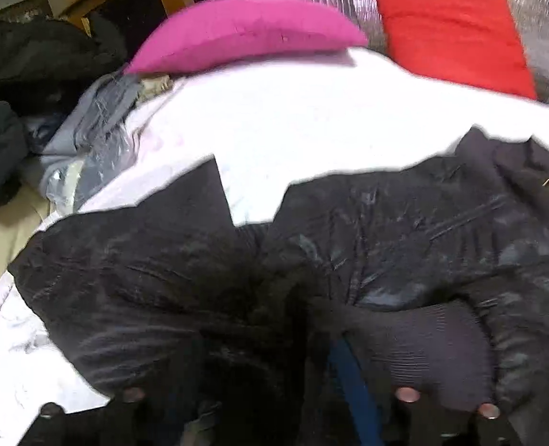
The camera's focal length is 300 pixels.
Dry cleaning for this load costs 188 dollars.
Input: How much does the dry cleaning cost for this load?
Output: The dry cleaning costs 188 dollars.
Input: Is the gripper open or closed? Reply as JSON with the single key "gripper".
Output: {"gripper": "open"}
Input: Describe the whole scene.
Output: A dark garment is spread out on a white-covered surface in front of the gripper. Behind it are a bright pink cushion and a red one. More dark and grey fabric is bunched up on the left.
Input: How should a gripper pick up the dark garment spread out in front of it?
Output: Pinch a fold and lift gently
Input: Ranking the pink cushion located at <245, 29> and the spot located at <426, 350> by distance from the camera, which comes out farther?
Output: pink cushion
